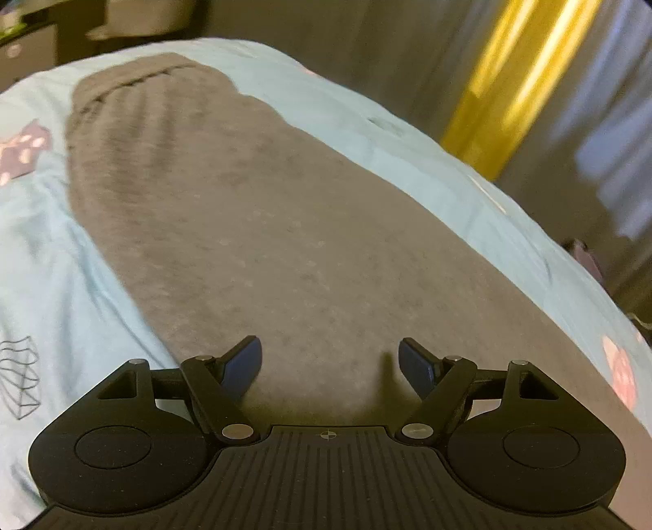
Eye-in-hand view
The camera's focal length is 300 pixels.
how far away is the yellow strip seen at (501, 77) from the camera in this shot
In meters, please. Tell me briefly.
0.810 m or so.
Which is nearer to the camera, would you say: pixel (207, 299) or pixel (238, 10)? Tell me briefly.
I'd say pixel (207, 299).
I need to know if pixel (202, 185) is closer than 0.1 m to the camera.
no
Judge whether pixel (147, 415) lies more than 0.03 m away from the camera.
yes
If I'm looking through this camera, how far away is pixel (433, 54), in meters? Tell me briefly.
0.860 m from the camera.
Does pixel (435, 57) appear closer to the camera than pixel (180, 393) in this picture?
no
